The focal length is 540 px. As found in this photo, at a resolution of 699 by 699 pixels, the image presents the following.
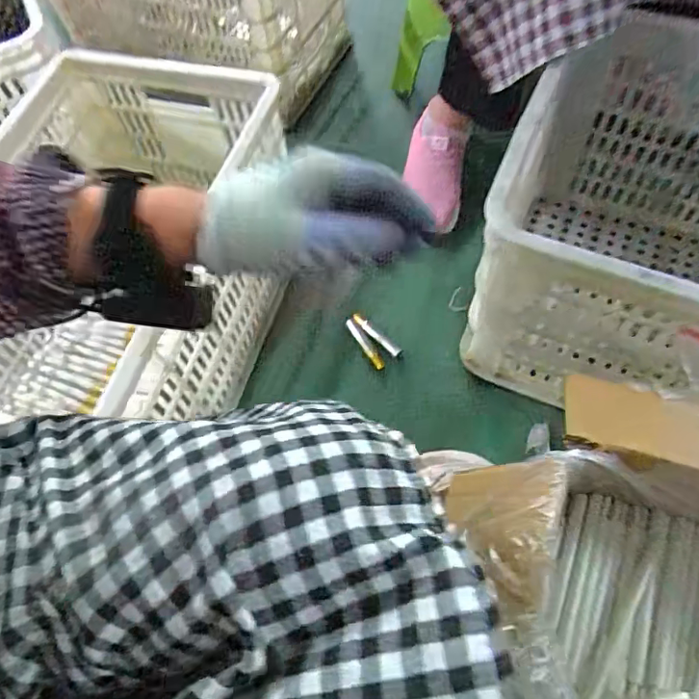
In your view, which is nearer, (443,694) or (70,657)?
(443,694)

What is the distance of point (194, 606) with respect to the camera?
208 millimetres

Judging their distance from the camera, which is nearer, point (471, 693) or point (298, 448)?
point (471, 693)

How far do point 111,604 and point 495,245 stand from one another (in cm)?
39.2

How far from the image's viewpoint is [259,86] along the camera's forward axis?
1.973ft

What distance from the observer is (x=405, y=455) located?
0.252 meters

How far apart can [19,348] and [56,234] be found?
488mm

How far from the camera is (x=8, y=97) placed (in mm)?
672

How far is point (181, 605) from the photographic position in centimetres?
21.3

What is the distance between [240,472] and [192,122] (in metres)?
0.585

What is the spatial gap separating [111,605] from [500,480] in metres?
0.280

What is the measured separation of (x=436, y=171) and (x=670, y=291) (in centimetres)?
44.8

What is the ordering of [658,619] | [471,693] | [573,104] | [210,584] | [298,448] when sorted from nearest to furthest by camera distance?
[471,693] → [210,584] → [298,448] → [658,619] → [573,104]

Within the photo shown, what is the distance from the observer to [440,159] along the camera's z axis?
76.9 centimetres

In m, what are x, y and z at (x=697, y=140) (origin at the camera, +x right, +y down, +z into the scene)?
(0.370, -0.223, 0.579)

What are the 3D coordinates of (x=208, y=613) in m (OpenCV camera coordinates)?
(-0.054, 0.101, 0.207)

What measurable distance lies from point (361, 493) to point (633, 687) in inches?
11.95

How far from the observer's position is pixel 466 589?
0.646ft

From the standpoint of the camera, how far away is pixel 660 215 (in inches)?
26.49

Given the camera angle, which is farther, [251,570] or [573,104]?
[573,104]

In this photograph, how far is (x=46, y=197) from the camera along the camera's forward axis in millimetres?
287

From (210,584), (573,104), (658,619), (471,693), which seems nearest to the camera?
(471,693)

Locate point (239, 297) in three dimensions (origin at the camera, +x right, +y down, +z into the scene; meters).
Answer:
(-0.133, -0.062, 0.655)
